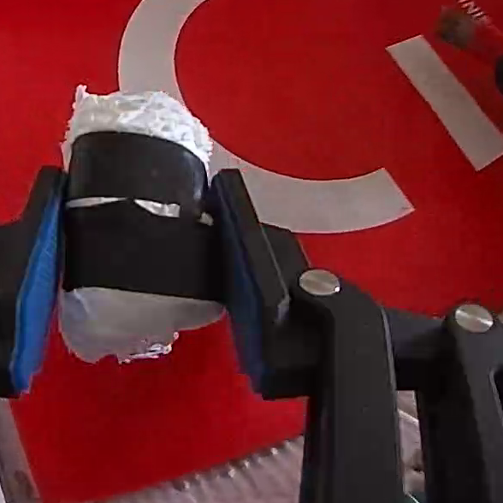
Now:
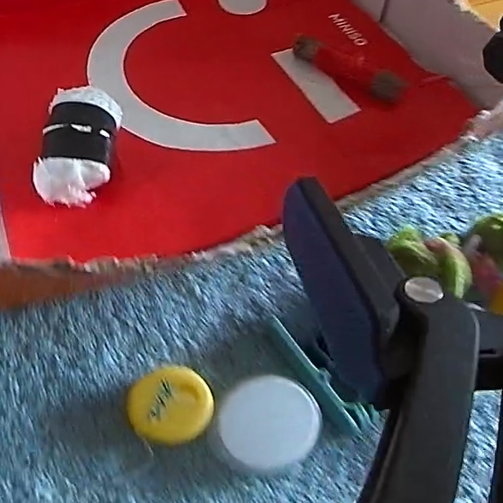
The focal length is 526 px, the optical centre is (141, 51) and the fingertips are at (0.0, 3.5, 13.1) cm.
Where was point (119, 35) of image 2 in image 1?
[165, 8]
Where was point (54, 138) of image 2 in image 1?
[98, 228]
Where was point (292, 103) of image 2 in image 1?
[425, 135]
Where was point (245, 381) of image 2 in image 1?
out of view
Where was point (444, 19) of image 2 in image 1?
out of view
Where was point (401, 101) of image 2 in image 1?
out of view
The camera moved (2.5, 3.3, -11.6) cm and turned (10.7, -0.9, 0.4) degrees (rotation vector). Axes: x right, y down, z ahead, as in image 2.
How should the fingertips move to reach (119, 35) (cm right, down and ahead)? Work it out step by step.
Same point in image 1: (165, 8)
Lens distortion: small
Corrected for the turn = (165, 8) rotated by (-10.7, 0.9, -0.4) degrees = (173, 106)
Disparity in y = 106 - 35 = 71 px
Pixels from centre = 106 - 51 = 55 px
Depth = (focal length * move down - pixels from centre * move ahead) / disparity = (526 * 3.3 - 55 * (-11.6)) / 71 = (1735.8 - (-638)) / 71 = 2373.8 / 71 = 33.4 cm
Right of the camera = (x - centre x) * depth / focal length = (119 - 141) * 33.4 / 526 = -1.4 cm
Down from the camera = (y - centre y) * depth / focal length = (35 - 51) * 33.4 / 526 = -1.0 cm
Offset = (right, down, depth) - fingertips = (-1.4, -1.0, 33.4) - (0.0, 3.5, 13.1) = (-1.4, -4.5, 20.3) cm
Between the fingers? no
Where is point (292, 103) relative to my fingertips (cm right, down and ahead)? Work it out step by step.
Same point in image 1: (425, 135)
Lens distortion: too large to triangulate
Estimated depth: about 27.9 cm
Right of the camera: about 8.2 cm
Down from the camera: about 2.8 cm
Offset = (right, down, depth) - fingertips = (8.2, 2.8, 27.9) - (0.0, 3.5, 13.1) = (8.2, -0.7, 14.8) cm
Between the fingers? no
